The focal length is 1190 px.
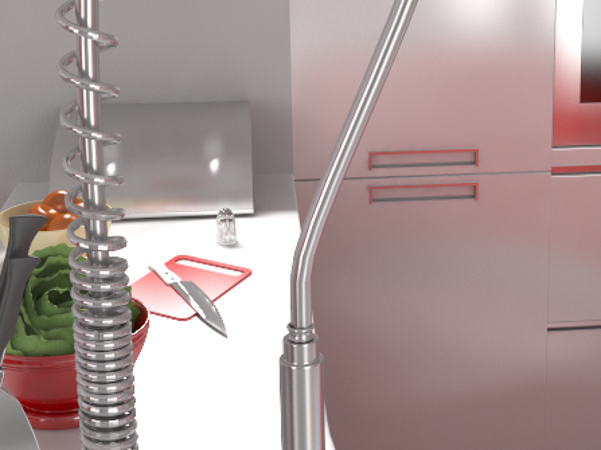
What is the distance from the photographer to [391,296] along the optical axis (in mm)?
2823

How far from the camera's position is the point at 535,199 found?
2.76 meters

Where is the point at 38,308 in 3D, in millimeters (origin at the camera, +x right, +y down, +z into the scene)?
(-333, 104, 1566)

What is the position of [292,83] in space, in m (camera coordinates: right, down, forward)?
(-0.02, -0.32, 2.66)

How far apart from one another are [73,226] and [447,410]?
7.57 feet

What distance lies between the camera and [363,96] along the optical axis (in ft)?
2.24

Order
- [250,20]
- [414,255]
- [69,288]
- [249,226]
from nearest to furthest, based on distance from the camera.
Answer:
1. [69,288]
2. [249,226]
3. [250,20]
4. [414,255]

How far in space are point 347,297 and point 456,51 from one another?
63 cm

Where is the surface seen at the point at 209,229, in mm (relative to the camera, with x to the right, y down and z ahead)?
(-177, 6, 2348)

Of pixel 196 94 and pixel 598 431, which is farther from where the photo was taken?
pixel 598 431

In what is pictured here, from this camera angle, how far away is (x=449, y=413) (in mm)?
2922

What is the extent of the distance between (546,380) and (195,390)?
1.45m

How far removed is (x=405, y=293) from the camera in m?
2.82

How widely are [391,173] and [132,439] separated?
2.03 m

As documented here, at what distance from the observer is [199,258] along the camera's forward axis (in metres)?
2.17

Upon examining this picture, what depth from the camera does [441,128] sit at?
106 inches

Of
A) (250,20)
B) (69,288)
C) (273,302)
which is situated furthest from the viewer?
(250,20)

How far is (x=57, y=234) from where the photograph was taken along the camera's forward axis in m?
2.09

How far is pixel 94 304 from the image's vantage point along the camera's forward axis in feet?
2.31

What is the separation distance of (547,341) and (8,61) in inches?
55.5

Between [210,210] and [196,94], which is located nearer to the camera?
[210,210]

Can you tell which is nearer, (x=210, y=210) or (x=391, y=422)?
(x=210, y=210)

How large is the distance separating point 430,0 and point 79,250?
2006 millimetres
